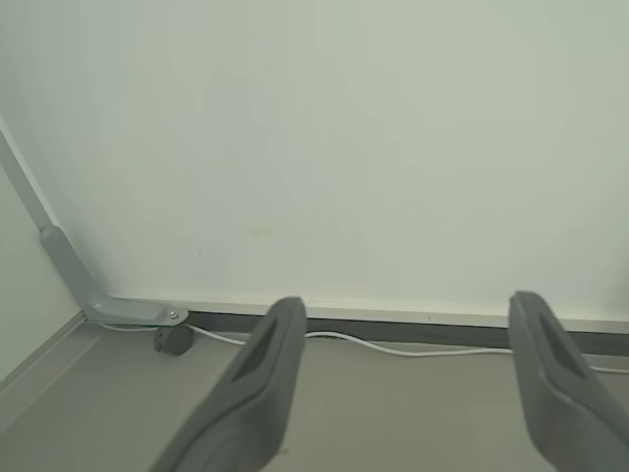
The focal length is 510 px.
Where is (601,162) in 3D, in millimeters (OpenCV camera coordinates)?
(343, -91, 571)

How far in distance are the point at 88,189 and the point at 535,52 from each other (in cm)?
73.0

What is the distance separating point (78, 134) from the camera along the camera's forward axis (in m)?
0.857

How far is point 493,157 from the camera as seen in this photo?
24.49 inches

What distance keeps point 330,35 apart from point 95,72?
360mm

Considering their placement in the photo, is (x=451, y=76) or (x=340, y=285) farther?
(x=340, y=285)

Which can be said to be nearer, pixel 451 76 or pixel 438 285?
pixel 451 76

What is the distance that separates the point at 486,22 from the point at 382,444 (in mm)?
539

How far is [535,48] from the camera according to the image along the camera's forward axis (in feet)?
1.766

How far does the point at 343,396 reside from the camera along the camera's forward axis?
0.765 metres

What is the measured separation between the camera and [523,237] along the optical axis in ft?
2.183

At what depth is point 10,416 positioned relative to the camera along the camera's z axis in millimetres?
903

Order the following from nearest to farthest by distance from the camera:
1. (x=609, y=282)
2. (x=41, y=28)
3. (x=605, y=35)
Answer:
(x=605, y=35), (x=609, y=282), (x=41, y=28)

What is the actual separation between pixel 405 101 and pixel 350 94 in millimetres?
71

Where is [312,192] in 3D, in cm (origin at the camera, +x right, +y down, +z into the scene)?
(-0.2, -6.4, 75.7)

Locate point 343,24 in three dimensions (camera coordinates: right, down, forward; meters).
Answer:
(0.035, -0.247, 0.610)

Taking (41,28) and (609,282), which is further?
(41,28)

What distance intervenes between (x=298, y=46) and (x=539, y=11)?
0.938 feet

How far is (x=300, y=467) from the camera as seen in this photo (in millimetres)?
671

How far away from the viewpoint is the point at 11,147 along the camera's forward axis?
90.4cm

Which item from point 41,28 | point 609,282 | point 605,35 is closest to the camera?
point 605,35

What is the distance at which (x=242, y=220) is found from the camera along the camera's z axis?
83.7cm

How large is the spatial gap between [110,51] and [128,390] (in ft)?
1.740
